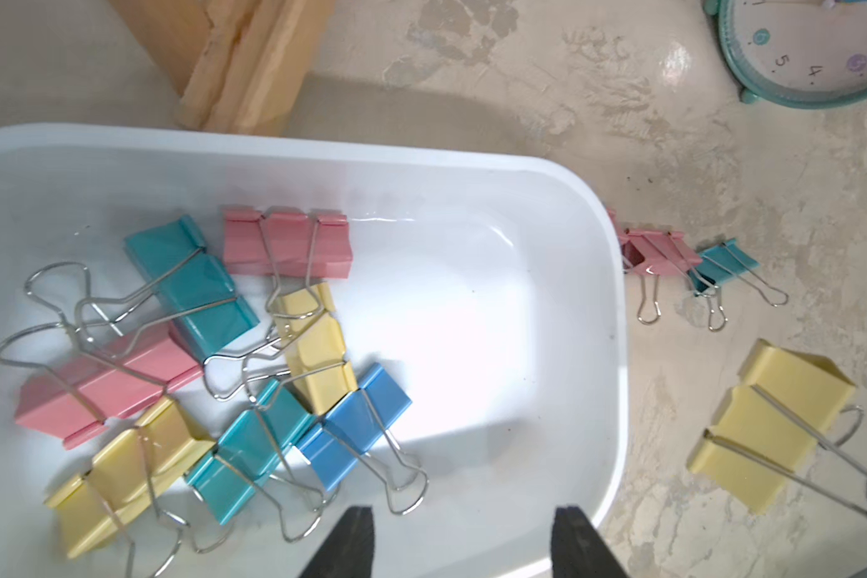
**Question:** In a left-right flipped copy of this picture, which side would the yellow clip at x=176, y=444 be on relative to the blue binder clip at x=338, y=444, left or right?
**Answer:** right

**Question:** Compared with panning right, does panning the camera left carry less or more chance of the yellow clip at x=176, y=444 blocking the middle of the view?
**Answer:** more

